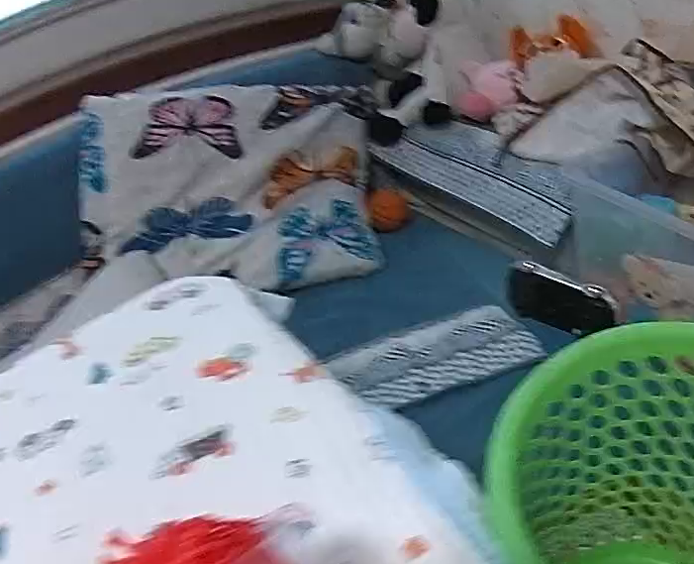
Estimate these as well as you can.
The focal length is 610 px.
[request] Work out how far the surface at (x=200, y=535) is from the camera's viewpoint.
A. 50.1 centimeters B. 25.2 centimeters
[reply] B
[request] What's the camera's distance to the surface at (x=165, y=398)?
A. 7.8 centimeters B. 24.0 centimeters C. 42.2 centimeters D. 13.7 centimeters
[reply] C
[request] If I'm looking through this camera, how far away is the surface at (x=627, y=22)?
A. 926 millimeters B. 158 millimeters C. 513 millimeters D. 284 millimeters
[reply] A
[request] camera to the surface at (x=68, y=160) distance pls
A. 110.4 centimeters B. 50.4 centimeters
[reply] A
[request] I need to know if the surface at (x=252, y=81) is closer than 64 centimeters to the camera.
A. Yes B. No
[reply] B
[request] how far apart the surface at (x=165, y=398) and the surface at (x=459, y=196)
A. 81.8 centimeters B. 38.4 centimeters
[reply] A
